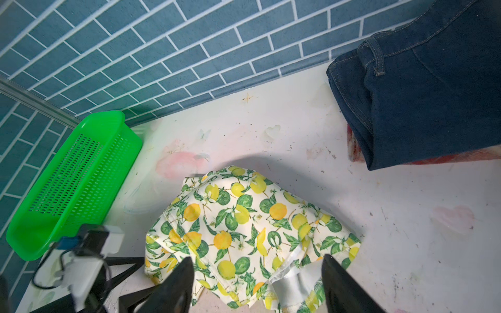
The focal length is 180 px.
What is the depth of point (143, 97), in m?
0.571
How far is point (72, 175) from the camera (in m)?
0.570
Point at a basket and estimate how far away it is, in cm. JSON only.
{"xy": [54, 194], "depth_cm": 53.7}
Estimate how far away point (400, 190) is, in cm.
25.6
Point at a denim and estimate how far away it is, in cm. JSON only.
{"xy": [416, 86], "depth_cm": 23.5}
